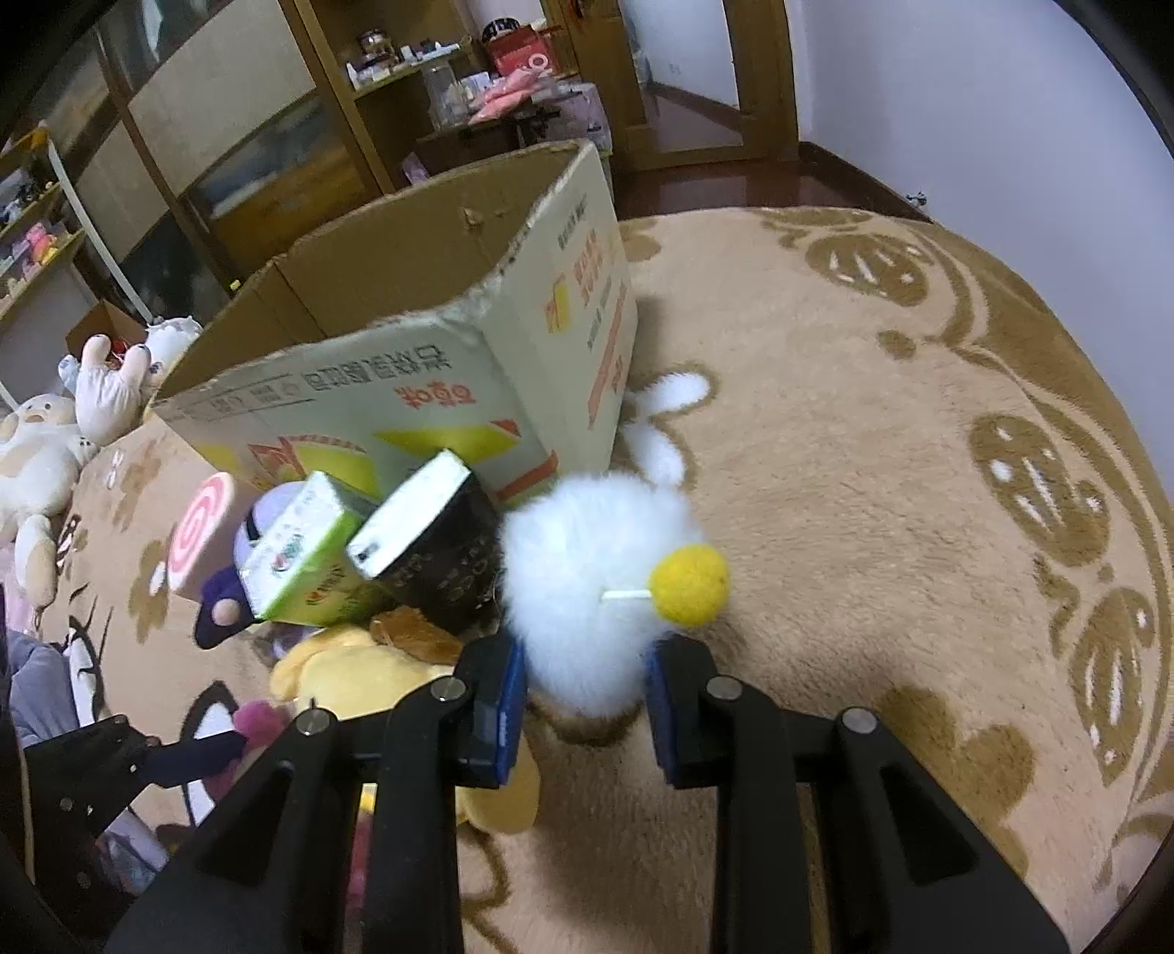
The distance from the camera to the yellow pom-pom @ column 690, row 581 is 3 in.
Looking through the camera, the white fluffy toy @ column 609, row 564 is about 4 in away.
